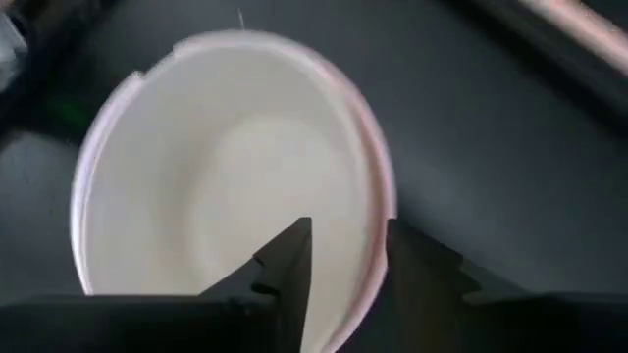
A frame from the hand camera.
How far apart, point to point, are the cream bowl at (226,168) and the spot at pixel (576,251)? Roughly is fine. -> The distance is about 25 cm.
Would you say the cream bowl at (226,168) sits under 36 cm away from the camera? -> yes
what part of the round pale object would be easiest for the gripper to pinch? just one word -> rim
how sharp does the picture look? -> it's rather soft and blurry, without much fine detail.
Range to the spot at pixel (202,20)? Roughly is fine. -> Around 32 cm.
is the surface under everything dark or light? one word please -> dark
